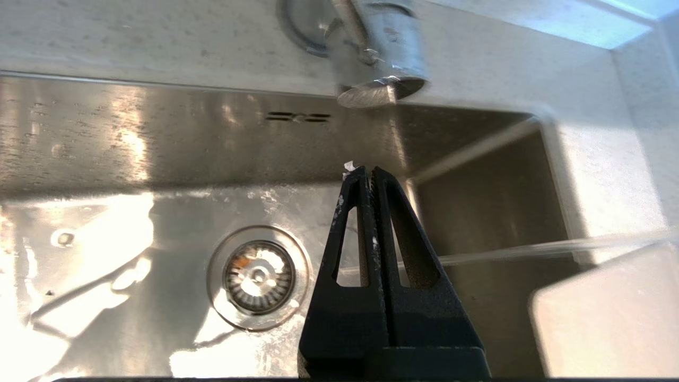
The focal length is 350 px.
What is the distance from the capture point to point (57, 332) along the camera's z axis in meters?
0.330

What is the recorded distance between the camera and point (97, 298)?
0.347 meters
